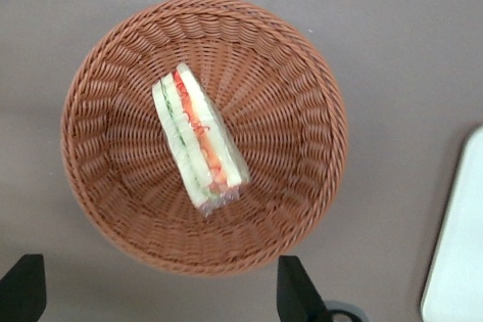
Would you say the triangular sandwich seen at column 200, row 140 is left or right of the gripper?

right

What's the remaining forward stroke to the triangular sandwich seen at column 200, row 140, in centimeters? Round it.

20

